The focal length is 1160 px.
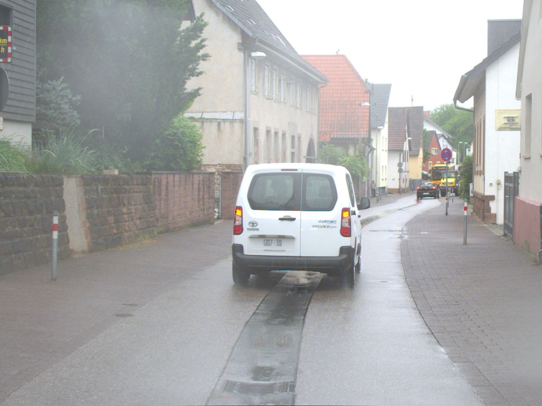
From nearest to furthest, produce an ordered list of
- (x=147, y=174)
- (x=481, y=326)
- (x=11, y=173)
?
(x=481, y=326)
(x=11, y=173)
(x=147, y=174)

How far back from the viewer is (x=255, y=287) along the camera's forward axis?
16.7m

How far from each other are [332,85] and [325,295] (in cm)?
5080

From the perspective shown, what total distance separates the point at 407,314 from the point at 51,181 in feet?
24.2

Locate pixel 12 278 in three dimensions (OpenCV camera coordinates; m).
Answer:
(-3.55, 1.03, 15.93)

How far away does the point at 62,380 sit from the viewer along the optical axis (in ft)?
28.9

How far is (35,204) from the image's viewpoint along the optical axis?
17.8 metres

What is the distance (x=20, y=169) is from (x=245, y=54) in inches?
1119

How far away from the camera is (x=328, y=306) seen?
14503 millimetres

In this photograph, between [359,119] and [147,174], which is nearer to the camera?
[147,174]

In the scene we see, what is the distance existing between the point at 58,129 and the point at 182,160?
312 inches

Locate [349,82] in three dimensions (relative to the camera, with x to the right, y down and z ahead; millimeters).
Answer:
(5369, -8150, 79028)

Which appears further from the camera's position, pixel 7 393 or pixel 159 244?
pixel 159 244

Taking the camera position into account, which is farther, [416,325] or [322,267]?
[322,267]

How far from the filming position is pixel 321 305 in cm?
1604

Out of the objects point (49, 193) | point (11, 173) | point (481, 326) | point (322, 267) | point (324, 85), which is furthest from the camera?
point (324, 85)

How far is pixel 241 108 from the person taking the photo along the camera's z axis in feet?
150

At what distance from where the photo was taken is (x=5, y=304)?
13.2 m

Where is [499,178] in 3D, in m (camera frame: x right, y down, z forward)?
(7.57, -0.79, 38.49)

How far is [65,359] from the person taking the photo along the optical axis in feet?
32.0

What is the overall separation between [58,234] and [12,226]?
103cm

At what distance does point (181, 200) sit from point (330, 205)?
1355 centimetres

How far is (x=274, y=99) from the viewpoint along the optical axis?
49.8 meters
